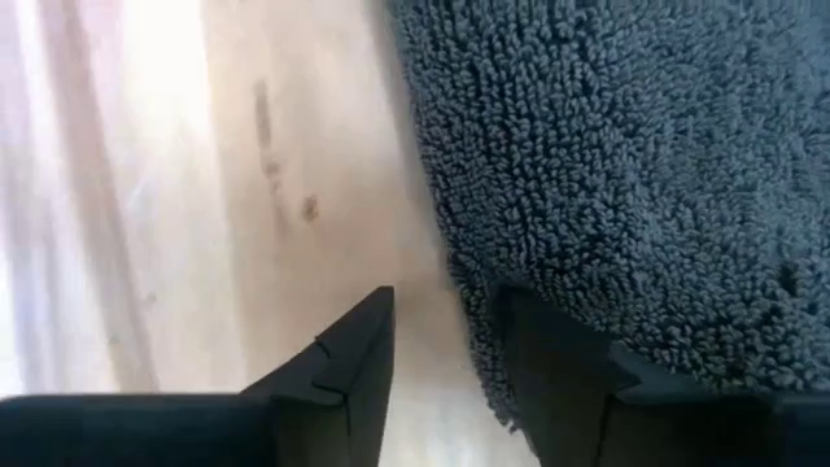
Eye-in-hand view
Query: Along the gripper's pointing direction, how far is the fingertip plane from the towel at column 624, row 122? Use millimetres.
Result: 14 millimetres along the approach axis.
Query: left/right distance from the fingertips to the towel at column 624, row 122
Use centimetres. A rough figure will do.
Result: That's 4 centimetres right.
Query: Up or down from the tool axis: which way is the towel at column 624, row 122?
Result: It's up in the gripper's frame.
